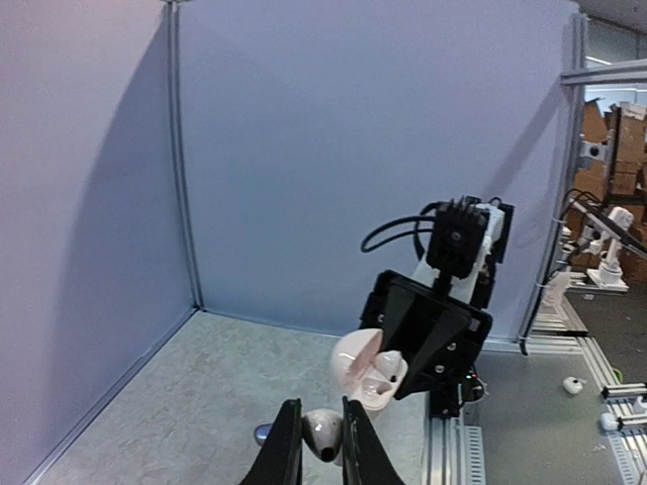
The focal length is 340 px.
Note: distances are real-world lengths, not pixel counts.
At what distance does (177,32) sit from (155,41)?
0.082 m

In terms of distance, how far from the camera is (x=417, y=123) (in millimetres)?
744

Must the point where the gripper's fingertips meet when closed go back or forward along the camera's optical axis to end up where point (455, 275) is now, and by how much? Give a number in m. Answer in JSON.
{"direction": "forward", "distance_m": 0.141}

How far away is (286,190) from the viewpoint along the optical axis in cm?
88.6

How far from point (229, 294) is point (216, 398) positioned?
1.320ft

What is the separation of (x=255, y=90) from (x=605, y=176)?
859 mm

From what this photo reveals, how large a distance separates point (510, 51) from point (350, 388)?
792mm

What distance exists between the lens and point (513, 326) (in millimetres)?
864

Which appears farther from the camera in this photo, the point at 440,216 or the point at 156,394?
the point at 156,394

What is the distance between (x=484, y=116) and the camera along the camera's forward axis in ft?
2.283

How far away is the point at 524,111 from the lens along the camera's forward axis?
0.663m

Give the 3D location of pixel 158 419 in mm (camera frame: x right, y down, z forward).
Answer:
(-358, 400, 628)

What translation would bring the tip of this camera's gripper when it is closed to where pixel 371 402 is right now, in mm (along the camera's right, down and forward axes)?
(26, 31, 68)

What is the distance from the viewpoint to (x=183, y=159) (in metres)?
0.933

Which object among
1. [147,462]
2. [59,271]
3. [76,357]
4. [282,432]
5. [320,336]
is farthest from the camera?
[320,336]

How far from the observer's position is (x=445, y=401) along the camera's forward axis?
0.682m

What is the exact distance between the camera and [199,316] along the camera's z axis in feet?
3.293

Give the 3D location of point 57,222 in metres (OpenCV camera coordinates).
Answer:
(-0.528, -0.031, 0.550)

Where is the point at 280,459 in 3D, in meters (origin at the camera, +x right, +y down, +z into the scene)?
(-0.009, 0.048, 0.063)

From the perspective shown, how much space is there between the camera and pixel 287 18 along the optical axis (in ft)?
2.361

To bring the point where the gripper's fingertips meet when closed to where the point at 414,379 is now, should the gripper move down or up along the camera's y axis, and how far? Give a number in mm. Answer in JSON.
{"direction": "down", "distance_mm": 34}

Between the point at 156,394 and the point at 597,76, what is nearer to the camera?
the point at 597,76

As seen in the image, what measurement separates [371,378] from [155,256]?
2.825ft

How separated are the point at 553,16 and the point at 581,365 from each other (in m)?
0.913

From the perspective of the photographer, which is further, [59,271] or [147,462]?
[59,271]

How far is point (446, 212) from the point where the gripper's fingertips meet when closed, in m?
0.164

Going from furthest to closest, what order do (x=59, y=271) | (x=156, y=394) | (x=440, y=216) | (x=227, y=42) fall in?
1. (x=227, y=42)
2. (x=156, y=394)
3. (x=59, y=271)
4. (x=440, y=216)
